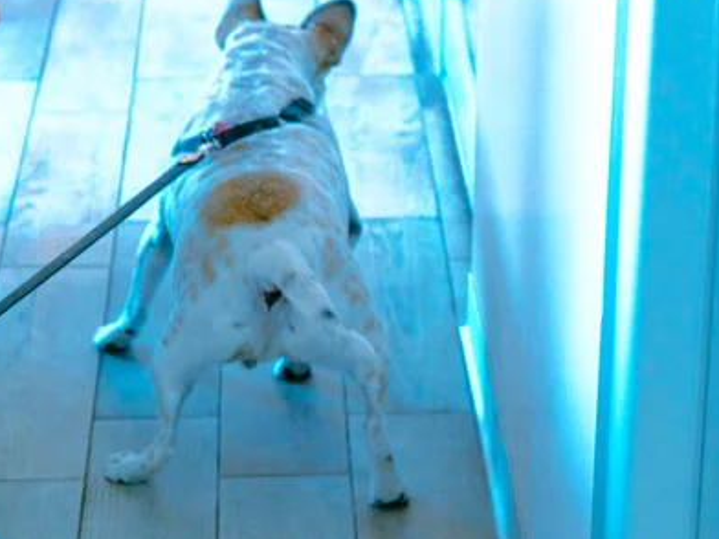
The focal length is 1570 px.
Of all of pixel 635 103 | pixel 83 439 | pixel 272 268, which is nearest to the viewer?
pixel 635 103

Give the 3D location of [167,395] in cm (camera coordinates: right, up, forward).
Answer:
(-28, -18, 229)

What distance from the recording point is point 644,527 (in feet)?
4.95

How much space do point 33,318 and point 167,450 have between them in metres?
0.65

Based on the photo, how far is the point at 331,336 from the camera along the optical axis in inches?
86.6

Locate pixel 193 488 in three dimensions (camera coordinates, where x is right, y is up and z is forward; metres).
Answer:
(-0.26, -0.34, 2.45)

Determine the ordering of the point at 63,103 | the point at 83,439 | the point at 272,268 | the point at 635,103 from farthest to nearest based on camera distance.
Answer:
the point at 63,103
the point at 83,439
the point at 272,268
the point at 635,103

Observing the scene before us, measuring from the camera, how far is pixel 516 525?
218 cm

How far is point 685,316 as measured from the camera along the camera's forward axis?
1414 millimetres

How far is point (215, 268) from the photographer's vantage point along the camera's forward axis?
7.13 feet

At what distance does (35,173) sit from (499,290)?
4.83ft

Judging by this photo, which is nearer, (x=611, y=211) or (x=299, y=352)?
(x=611, y=211)

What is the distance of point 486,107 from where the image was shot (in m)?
2.41

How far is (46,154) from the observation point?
3.51 meters

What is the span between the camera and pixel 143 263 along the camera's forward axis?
2.67 m

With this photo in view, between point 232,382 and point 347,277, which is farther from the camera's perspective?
point 232,382

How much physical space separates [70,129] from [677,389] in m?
2.43

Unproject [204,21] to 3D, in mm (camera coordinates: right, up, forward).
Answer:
(-414, 664, 4195)

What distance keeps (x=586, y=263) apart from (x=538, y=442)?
42 centimetres

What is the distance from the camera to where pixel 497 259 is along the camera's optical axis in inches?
90.7

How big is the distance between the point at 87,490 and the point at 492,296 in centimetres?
69

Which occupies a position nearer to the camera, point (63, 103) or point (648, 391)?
point (648, 391)

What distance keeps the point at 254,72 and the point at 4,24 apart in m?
1.80
